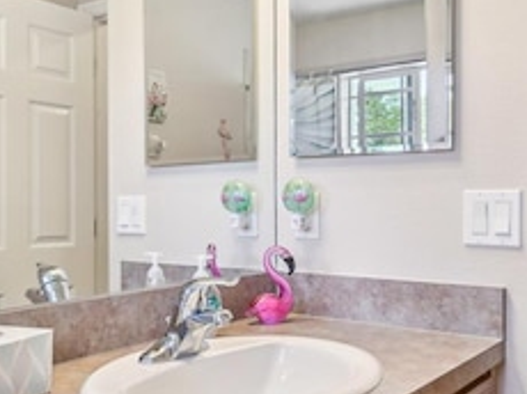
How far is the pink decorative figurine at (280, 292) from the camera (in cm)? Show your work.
Edges: (284, 246), (265, 325)
Real size ≈ 18.4 cm
Size in the image = √((284 − 265)² + (325 − 246)²) = 81 px
Focal length ≈ 660 px
Distance from the camera = focal length × real size / size in the image = 660 × 18.4 / 81 = 149.9 cm
